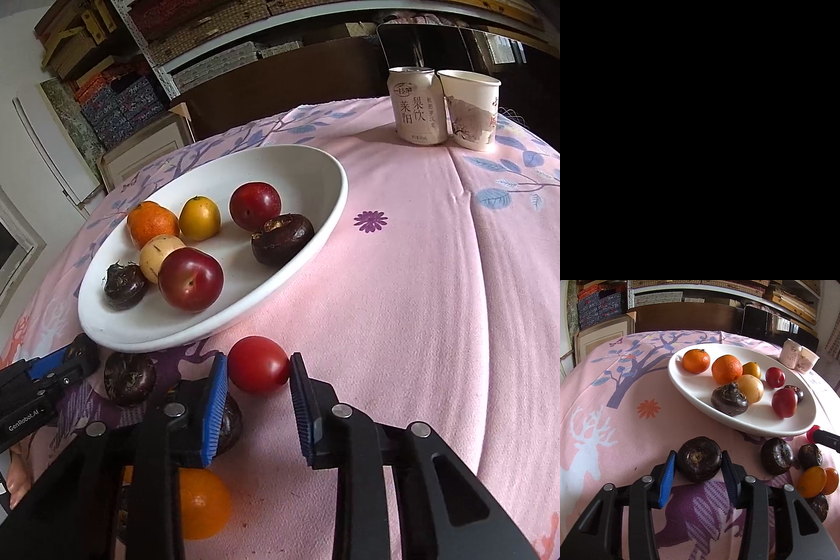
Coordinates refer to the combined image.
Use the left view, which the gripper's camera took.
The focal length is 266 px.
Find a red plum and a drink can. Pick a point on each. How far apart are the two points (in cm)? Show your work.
Red plum: pixel (258, 368), depth ≈ 11.8 cm
Drink can: pixel (416, 108), depth ≈ 19.0 cm
Difference in the image plane ≈ 28.1 cm
Depth difference = 19.0 − 11.8 = 7.2 cm
Total distance = √(difference in the image plane² + depth difference²) = √(28.1² + 7.2²) = 29.0 cm
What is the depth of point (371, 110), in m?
0.32
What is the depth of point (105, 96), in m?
0.97
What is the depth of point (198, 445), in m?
0.06
